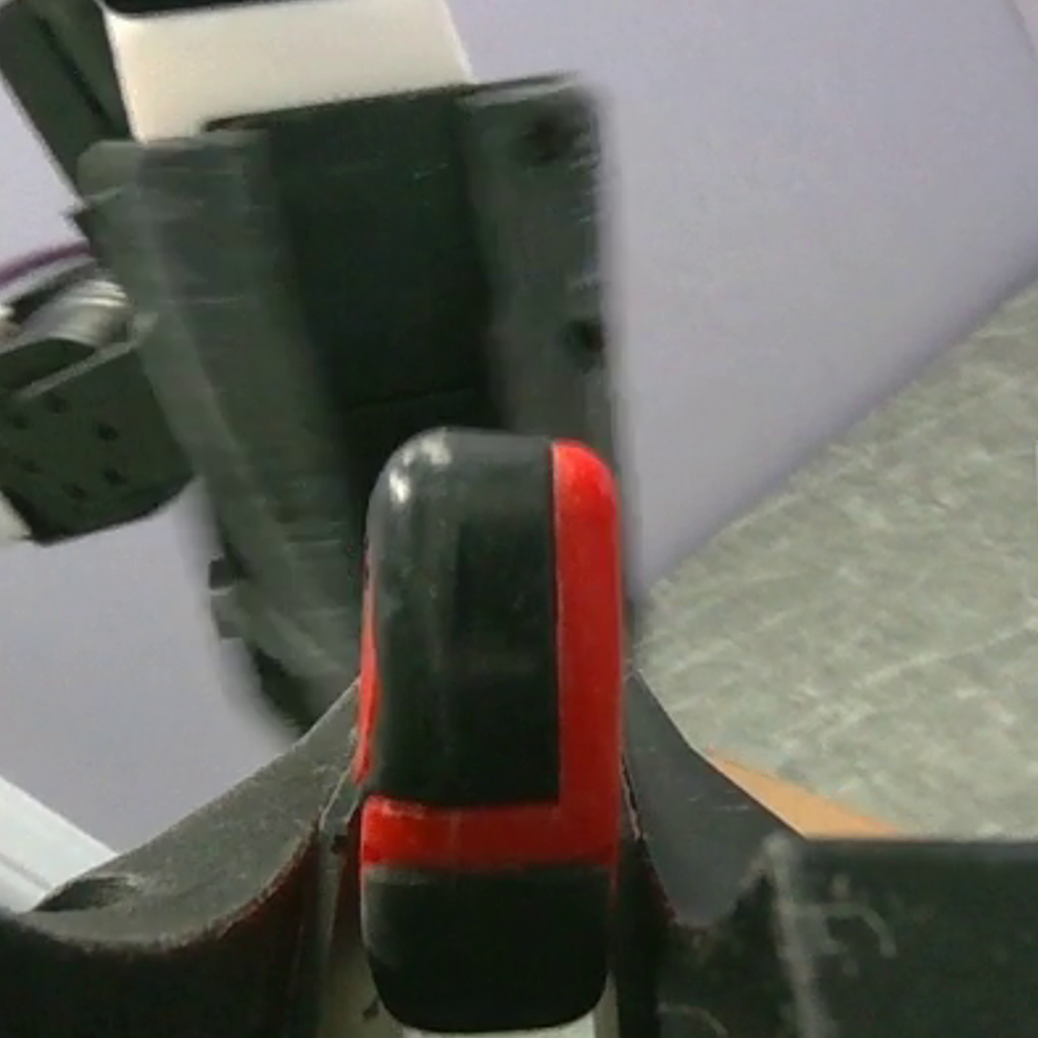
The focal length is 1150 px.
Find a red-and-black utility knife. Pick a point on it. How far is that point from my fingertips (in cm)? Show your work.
Where the fingertips would meet: pixel (513, 681), depth ≈ 14.9 cm
Red-and-black utility knife: pixel (493, 667), depth ≈ 8.5 cm
Ahead = object depth - fingertip depth = 8.5 - 14.9 = -6.4 cm
Right of the fingertips ≈ 0.1 cm
Down from the fingertips ≈ -0.9 cm
Total distance = √(ahead² + right² + down²) = √((-6.4)² + 0.1² + (-0.9)²) = 6.5 cm
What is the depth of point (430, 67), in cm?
19.4
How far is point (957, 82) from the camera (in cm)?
81.6
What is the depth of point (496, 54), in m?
0.710
